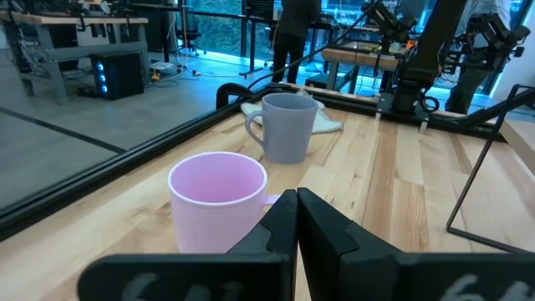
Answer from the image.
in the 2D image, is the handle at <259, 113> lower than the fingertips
No.

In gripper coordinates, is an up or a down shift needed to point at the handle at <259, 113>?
To aim directly at the handle at <259, 113>, the end effector must shift, in its own frame, down.

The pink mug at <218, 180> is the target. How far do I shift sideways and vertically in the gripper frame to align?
Move the gripper 2.5 inches left and 2.6 inches down.

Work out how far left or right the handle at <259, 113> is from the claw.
Maybe 1.1 inches left.

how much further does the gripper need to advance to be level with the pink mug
6.1 inches ahead.

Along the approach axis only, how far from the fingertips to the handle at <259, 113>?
12.6 inches or so.

